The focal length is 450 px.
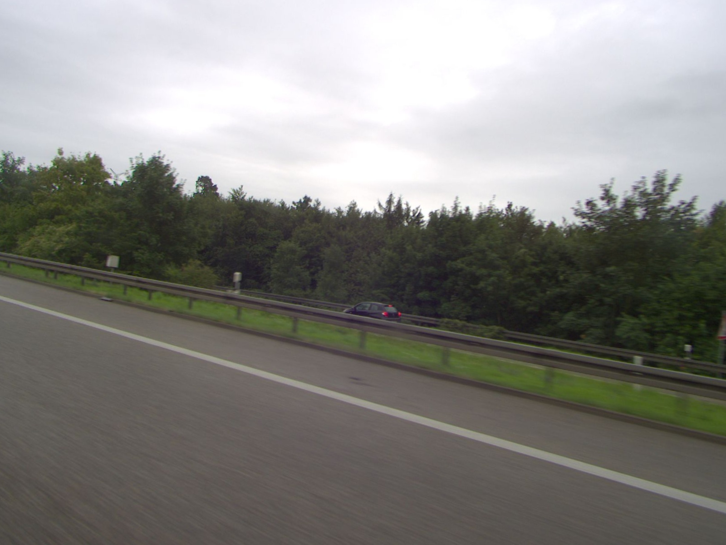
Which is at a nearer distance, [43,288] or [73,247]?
[43,288]

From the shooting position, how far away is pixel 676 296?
68.7ft

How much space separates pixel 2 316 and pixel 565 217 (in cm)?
4590

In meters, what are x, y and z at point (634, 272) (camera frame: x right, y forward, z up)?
(14.78, 25.10, -0.01)

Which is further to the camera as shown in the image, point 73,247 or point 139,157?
point 139,157

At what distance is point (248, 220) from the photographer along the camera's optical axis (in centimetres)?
6712

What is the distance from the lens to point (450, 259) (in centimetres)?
3527

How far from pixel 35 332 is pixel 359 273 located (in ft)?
133

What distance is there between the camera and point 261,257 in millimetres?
62307

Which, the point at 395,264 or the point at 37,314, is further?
the point at 395,264

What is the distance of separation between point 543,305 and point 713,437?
25.0 m

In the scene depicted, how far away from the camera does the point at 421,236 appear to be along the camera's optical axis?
36534mm

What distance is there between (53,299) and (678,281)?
2595 cm

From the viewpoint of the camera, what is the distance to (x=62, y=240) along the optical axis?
76.5 ft

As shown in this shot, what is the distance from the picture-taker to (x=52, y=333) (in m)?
7.50

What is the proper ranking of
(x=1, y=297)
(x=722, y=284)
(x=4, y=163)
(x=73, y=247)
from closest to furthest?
(x=1, y=297) < (x=722, y=284) < (x=73, y=247) < (x=4, y=163)

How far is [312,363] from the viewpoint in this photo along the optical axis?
8.02 m

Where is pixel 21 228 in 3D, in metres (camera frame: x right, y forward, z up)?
(-20.23, 25.77, 2.50)

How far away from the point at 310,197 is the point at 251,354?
7193 centimetres

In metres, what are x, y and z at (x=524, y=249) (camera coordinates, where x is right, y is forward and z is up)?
(11.09, 31.27, 1.53)

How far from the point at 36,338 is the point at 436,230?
100 feet

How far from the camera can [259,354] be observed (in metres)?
8.17

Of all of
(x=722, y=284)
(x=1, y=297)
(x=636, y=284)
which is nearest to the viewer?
(x=1, y=297)
